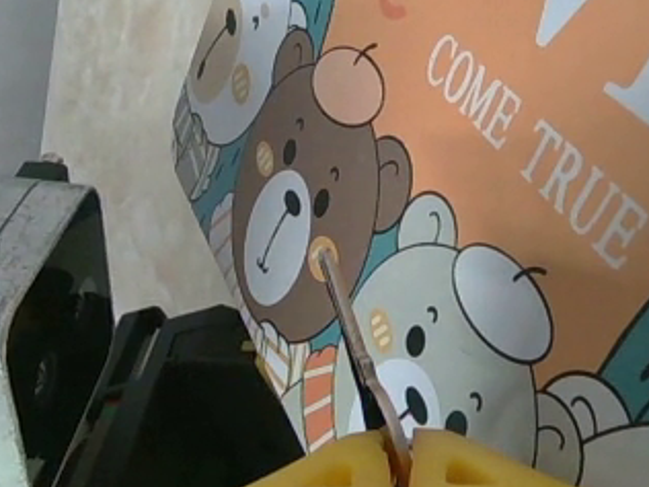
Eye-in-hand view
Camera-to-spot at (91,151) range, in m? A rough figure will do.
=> about 0.52 meters
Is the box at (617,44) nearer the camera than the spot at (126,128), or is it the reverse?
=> the box at (617,44)
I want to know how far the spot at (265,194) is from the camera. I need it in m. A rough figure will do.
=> about 0.16 meters
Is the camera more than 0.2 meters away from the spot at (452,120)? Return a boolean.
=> false
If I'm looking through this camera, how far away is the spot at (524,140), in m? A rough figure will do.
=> about 0.10 meters
